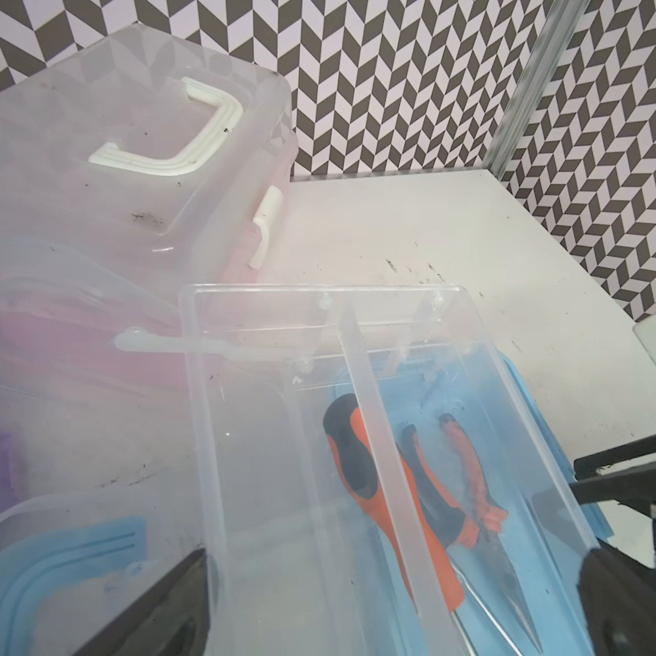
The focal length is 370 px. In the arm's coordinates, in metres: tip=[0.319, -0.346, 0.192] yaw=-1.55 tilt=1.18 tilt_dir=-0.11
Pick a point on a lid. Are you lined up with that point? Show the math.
Lid: at (123, 158)
Where the gripper would land if lowered vertically: (290, 618)
Error right in the picture ≈ -0.141 m
Error up in the picture ≈ 0.194 m
Picture right, in the arm's axes = (cos(yaw), sin(yaw)) = (cos(-1.55), sin(-1.55)) = (0.021, -1.000)
Picture up, in the arm's axes = (-sin(yaw), cos(yaw)) = (1.000, 0.021)
Move = error right · picture right + error up · picture up = -0.141 · (0.021, -1.000) + 0.194 · (1.000, 0.021) = (0.191, 0.145) m
Target = tip + move = (0.319, -0.346) + (0.191, 0.145) = (0.510, -0.201) m
Distance to move = √(0.191² + 0.145²) = 0.240 m
Lined up (within 0.02 m)? 0.240 ≥ 0.02, so no
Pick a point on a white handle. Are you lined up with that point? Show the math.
White handle: at (196, 153)
Where the gripper would land if lowered vertically: (290, 618)
Error right in the picture ≈ -0.107 m
Error up in the picture ≈ 0.216 m
Picture right, in the arm's axes = (cos(yaw), sin(yaw)) = (cos(-1.55), sin(-1.55)) = (0.021, -1.000)
Picture up, in the arm's axes = (-sin(yaw), cos(yaw)) = (1.000, 0.021)
Move = error right · picture right + error up · picture up = -0.107 · (0.021, -1.000) + 0.216 · (1.000, 0.021) = (0.214, 0.112) m
Target = tip + move = (0.319, -0.346) + (0.214, 0.112) = (0.533, -0.234) m
Distance to move = √(0.214² + 0.112²) = 0.242 m
Lined up (within 0.02 m)? 0.242 ≥ 0.02, so no
